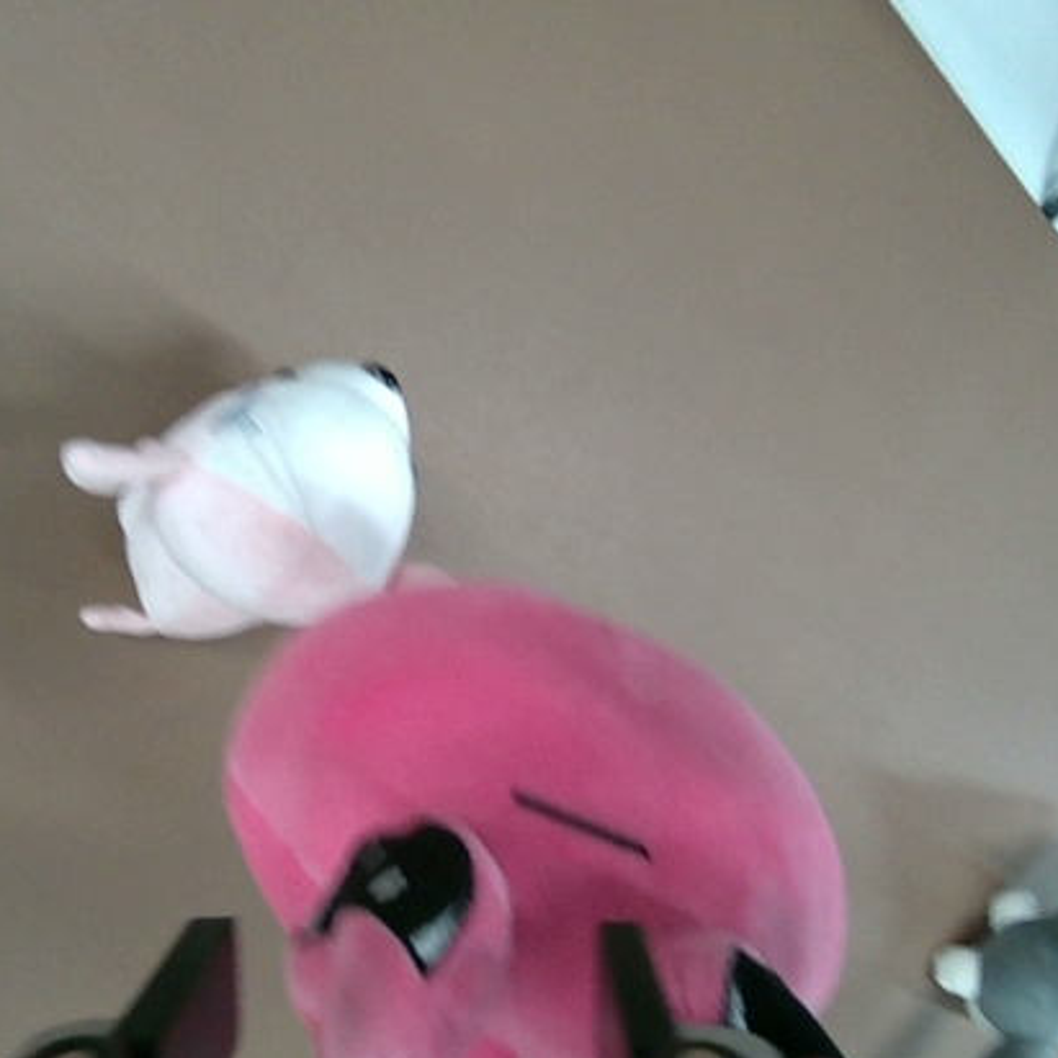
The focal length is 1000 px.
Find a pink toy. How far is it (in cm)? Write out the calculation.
Pixel: (477, 773)
Edges: (284, 926), (804, 779)
Size in pixels = √((804 − 284)² + (926 − 779)²) = 540 px
Physical size ≈ 10.9 cm
Depth = focal length × physical size / size in pixels = 1000 × 10.9 / 540 = 20.2 cm
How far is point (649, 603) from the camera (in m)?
0.634
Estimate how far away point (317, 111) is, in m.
0.483
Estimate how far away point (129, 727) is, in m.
0.533
